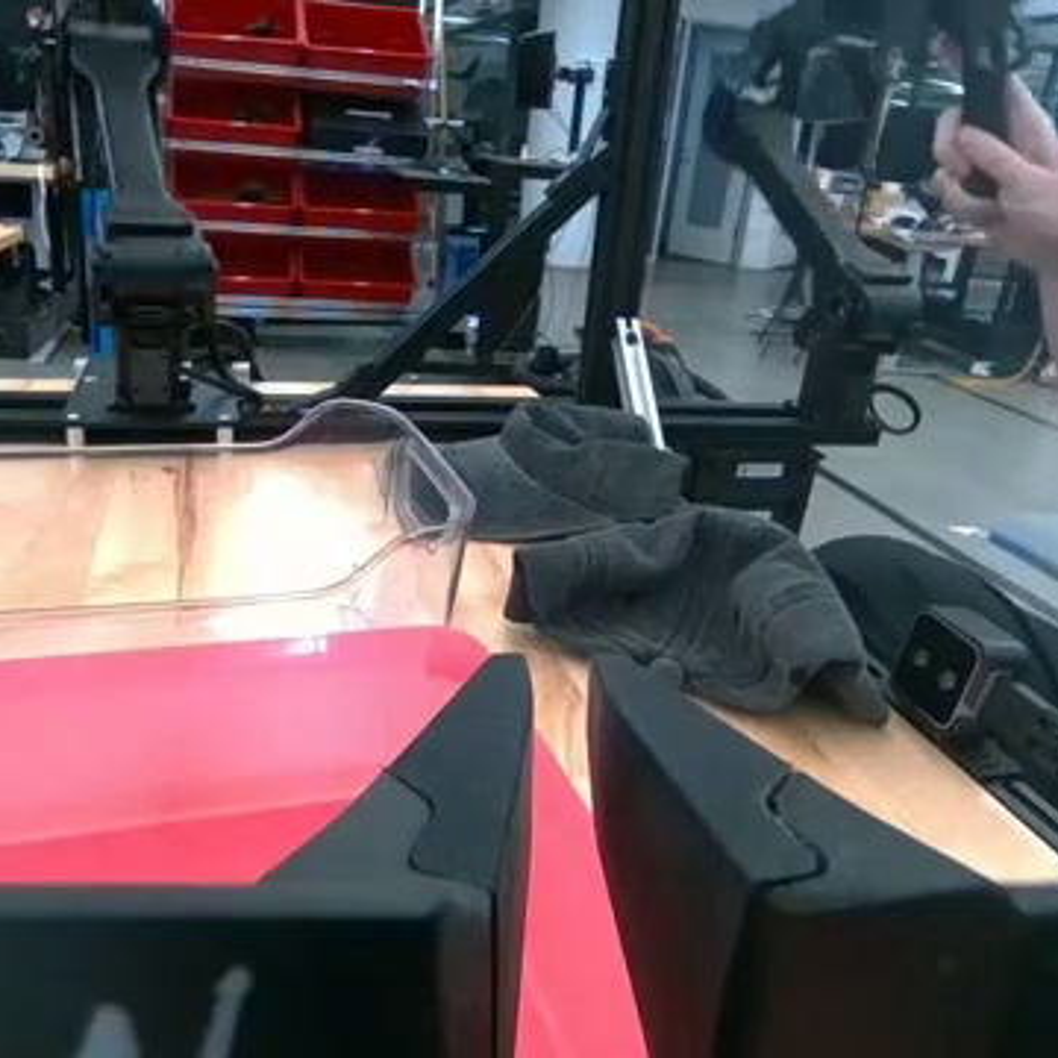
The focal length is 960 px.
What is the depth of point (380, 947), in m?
0.03
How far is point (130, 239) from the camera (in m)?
0.66
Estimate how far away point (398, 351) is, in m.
0.76
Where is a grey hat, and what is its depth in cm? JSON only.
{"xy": [697, 592], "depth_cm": 48.6}
